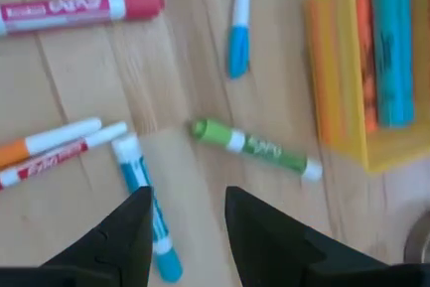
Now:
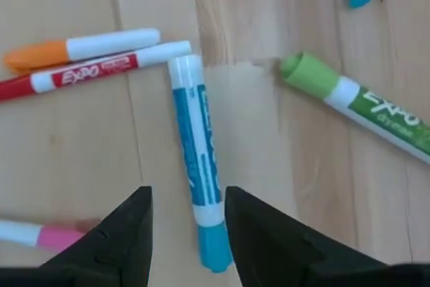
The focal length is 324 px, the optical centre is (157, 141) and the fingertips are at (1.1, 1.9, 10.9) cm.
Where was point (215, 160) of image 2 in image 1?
[159, 207]
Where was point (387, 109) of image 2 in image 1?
[263, 148]
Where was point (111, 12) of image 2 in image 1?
[55, 107]
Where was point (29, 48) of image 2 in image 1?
out of view
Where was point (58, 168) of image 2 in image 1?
[35, 242]
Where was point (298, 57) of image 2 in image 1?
[204, 123]
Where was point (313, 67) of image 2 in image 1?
[214, 127]
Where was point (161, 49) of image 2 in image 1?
[104, 132]
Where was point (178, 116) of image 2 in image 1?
[128, 183]
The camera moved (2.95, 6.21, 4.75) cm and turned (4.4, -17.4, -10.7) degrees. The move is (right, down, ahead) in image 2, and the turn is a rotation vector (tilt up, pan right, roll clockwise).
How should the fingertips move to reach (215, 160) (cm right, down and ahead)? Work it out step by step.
Match in image 1: (159, 207)
Lens distortion: small
Without the rotation = (159, 207) rotated by (-4.4, 17.4, 10.7) degrees = (245, 246)
Shift in y = 246 − 160 = 86 px
Pixels from centre = 246 − 141 = 105 px
Depth = (focal length × move down − pixels from centre × move ahead) ÷ shift = (324 × 6.21 − 105 × 4.75) ÷ 86 = (2012.04 − 498.75) ÷ 86 = 1513.29 ÷ 86 = 17.6 cm
Right of the camera = (x − centre x) × depth ÷ focal length = (215 − 157) × 17.6 ÷ 324 = 3.2 cm
Down from the camera = (y − centre y) × depth ÷ focal length = (160 − 141) × 17.6 ÷ 324 = 1.0 cm
From the fingertips = (right, down, depth) − fingertips = (3.2, 1.0, 17.6) − (1.1, 1.9, 10.9) = (2.1, -0.9, 6.7) cm
Between the fingers? no
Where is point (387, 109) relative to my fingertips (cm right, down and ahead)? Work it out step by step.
Match in image 1: (263, 148)
Lens distortion: small
Without the rotation = (263, 148) rotated by (-4.4, 17.4, 10.7) degrees = (383, 210)
Shift in y = 210 − 109 = 101 px
Pixels from centre = 210 − 141 = 69 px
Depth = (focal length × move down − pixels from centre × move ahead) ÷ shift = (324 × 6.21 − 69 × 4.75) ÷ 101 = (2012.04 − 327.75) ÷ 101 = 1684.29 ÷ 101 = 16.7 cm
Right of the camera ≈ 12.1 cm
Down from the camera ≈ -1.7 cm
From the fingertips = (right, down, depth) − fingertips = (12.1, -1.7, 16.7) − (1.1, 1.9, 10.9) = (11.0, -3.6, 5.8) cm
Between the fingers? no
